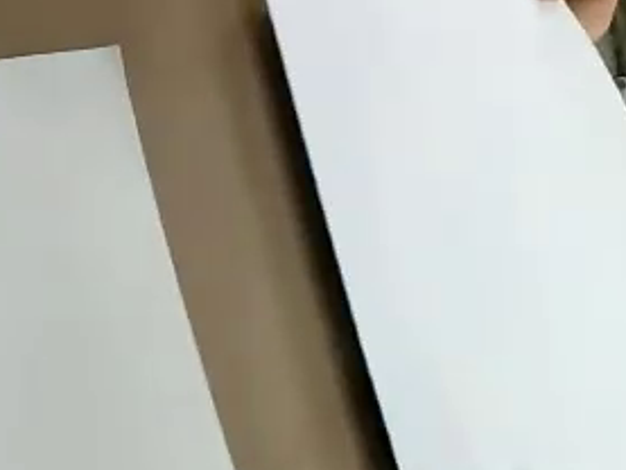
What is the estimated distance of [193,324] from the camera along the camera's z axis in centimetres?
40.8

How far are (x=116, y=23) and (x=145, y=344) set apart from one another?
0.16 metres

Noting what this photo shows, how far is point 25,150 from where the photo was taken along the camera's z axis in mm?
343

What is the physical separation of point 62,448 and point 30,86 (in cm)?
15.8

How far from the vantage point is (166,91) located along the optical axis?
0.42 metres

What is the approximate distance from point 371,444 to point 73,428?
0.768 feet

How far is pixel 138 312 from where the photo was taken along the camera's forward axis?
381 millimetres

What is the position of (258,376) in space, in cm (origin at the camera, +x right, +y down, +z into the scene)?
(-3.1, 7.7, 44.1)

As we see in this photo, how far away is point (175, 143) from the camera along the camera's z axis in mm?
418

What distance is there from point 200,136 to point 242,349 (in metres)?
0.12

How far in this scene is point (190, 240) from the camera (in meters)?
0.42

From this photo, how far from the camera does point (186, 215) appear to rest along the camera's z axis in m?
0.42

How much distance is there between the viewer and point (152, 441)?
0.38m

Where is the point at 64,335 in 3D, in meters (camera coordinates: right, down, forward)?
(-0.109, 0.043, 0.345)

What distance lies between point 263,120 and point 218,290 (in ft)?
0.36

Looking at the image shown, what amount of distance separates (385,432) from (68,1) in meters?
0.34

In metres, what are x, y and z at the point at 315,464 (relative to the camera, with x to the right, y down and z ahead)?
(0.000, 0.135, 0.469)

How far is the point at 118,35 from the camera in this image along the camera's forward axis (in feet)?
1.30
